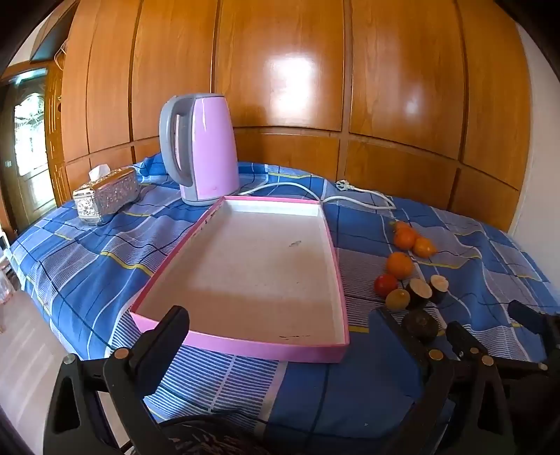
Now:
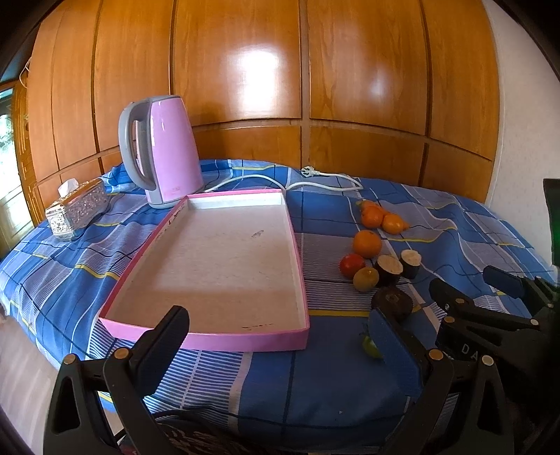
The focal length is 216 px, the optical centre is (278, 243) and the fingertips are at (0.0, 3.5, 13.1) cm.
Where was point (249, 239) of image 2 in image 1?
[286, 248]
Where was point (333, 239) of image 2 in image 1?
[368, 257]
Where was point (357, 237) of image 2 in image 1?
[392, 258]
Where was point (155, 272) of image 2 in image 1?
[191, 271]
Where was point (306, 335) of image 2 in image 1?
[343, 350]
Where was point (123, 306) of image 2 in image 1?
[156, 302]
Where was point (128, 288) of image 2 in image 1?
[162, 284]
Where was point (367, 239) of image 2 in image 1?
[401, 260]
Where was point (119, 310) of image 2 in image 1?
[151, 305]
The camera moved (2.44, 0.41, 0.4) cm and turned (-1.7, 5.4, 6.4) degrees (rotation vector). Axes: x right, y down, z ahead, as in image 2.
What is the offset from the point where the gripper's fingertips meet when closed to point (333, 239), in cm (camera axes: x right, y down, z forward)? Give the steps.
Match in image 1: (368, 257)
Lens distortion: too large to triangulate
Depth ≈ 30.8 cm
Right of the camera ≈ 8.1 cm
Down from the camera ≈ -0.6 cm
From the fingertips = (right, down, depth) - fingertips = (8.1, -0.6, 30.8) - (0.0, 3.5, 13.1) = (8.1, -4.1, 17.7) cm
Between the fingers? no
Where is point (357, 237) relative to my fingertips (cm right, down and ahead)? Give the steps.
Match in image 1: (392, 258)
Lens distortion: too large to triangulate
Depth ≈ 26.8 cm
Right of the camera ≈ 10.4 cm
Down from the camera ≈ -0.8 cm
From the fingertips = (right, down, depth) - fingertips = (10.4, -0.8, 26.8) - (0.0, 3.5, 13.1) = (10.4, -4.3, 13.7) cm
Between the fingers? no
